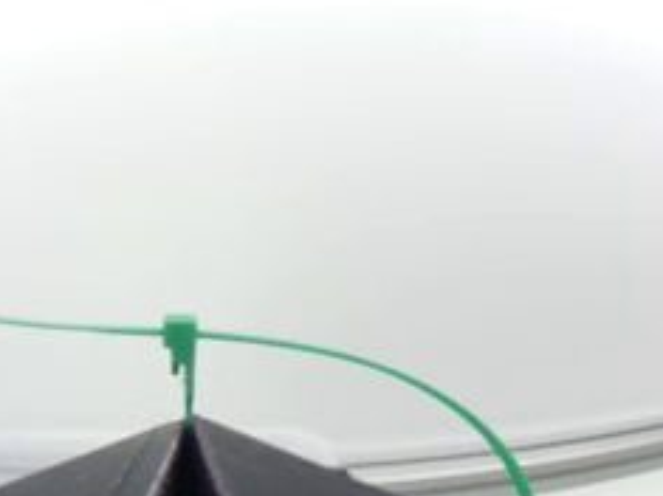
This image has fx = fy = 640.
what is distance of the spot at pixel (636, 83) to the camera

18.1 inches

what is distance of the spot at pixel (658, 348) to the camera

22.2 inches

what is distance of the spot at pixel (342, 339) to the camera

18.9 inches

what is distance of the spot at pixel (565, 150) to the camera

18.3 inches

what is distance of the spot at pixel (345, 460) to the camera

20.2 inches

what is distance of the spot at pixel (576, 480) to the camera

21.4 inches

